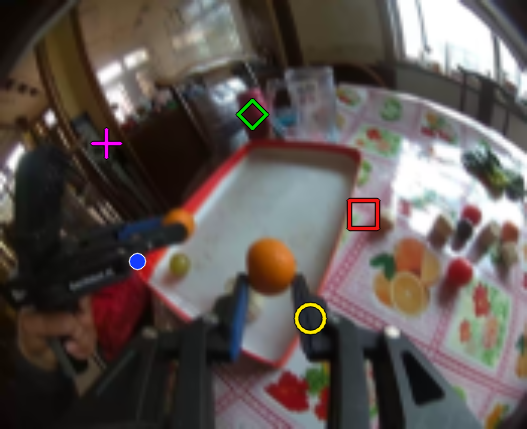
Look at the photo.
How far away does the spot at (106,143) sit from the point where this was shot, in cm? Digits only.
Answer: 77.7
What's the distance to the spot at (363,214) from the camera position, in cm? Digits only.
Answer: 23.0
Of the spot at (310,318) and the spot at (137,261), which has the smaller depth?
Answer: spot at (310,318)
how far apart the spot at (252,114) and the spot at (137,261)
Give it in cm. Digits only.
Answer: 44.7
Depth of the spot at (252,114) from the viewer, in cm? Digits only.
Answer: 44.7
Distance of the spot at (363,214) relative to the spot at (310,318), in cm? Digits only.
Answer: 18.8
